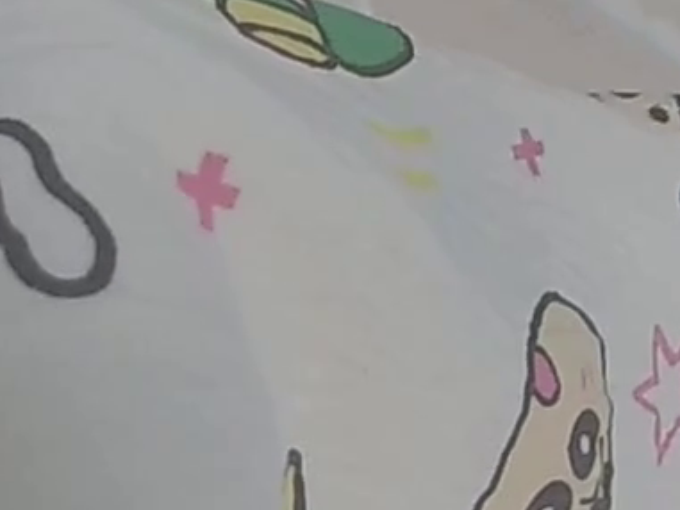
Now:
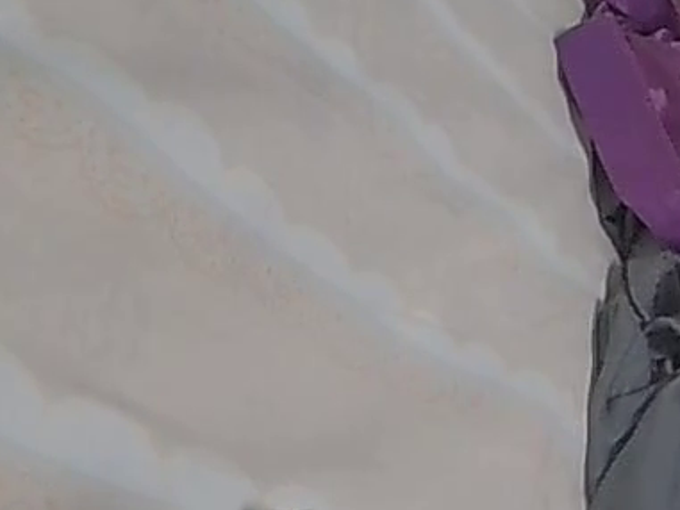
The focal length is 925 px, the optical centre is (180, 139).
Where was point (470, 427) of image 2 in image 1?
out of view
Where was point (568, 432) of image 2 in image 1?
out of view
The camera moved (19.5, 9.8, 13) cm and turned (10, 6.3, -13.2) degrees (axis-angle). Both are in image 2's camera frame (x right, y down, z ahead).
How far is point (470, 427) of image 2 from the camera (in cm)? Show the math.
Match in image 1: out of view, so can't triangulate
Estimated depth ≈ 27.6 cm
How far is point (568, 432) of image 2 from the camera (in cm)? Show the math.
Match in image 1: out of view, so can't triangulate
Estimated depth ≈ 32.5 cm
